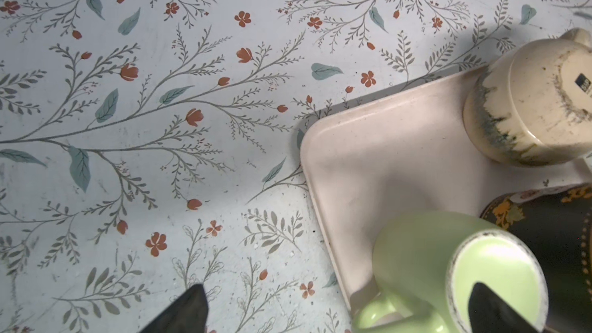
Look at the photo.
From the tips of the fingers, how far forward along the approach axis is the tray at (x=368, y=163) in centimetres? Digits only. -> 15.9
Determine if the tray at (x=368, y=163) is positioned left of the end effector. -> no
